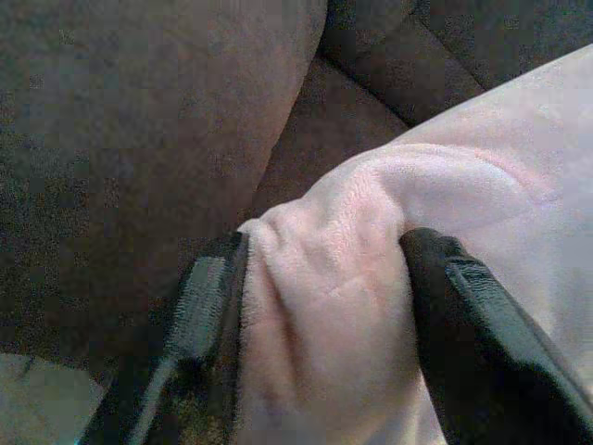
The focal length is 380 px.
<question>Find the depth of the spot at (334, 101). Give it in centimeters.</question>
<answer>~53.5 cm</answer>
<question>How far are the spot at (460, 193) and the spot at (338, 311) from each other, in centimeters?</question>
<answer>~4.8 cm</answer>
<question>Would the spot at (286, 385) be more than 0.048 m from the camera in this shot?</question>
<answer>yes</answer>
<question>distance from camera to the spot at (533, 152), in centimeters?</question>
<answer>~11.0 cm</answer>
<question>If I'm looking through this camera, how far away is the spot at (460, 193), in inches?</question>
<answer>~4.0 in</answer>
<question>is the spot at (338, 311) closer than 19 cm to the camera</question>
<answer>yes</answer>
